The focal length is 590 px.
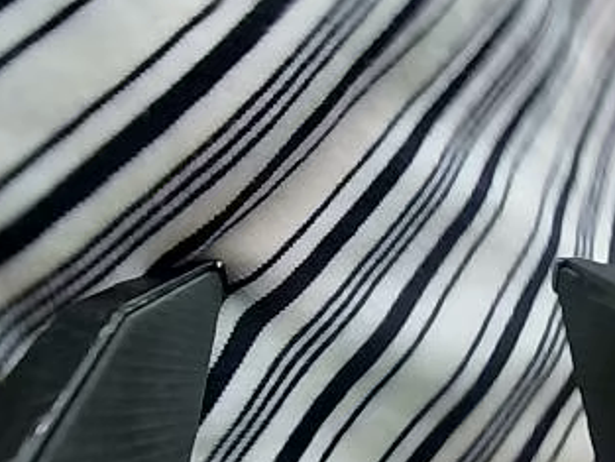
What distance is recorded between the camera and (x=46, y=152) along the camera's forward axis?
0.291 feet

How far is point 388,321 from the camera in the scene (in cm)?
11.2

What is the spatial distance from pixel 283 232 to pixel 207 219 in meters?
0.013

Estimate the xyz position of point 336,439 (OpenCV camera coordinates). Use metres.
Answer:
(0.005, 0.038, 0.108)

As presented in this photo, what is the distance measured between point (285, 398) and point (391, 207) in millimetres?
40

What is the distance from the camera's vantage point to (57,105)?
8.9 cm

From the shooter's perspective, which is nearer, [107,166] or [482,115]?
[107,166]

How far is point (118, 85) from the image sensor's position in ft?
0.305

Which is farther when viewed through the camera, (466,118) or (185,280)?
(466,118)

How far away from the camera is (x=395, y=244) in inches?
4.50

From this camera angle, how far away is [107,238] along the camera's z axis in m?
0.094

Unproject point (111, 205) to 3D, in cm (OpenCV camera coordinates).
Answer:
(-2.8, -0.4, 9.3)

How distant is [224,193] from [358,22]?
0.136 feet

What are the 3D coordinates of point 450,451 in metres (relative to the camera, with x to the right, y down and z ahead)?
(0.029, 0.045, 0.117)

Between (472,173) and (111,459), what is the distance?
0.286 ft

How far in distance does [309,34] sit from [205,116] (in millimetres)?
25

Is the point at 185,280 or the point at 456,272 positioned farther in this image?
the point at 456,272

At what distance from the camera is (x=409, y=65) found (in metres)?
0.118

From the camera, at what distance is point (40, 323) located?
90 millimetres

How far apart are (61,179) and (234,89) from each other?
0.097ft

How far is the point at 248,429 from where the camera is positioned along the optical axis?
0.102 m
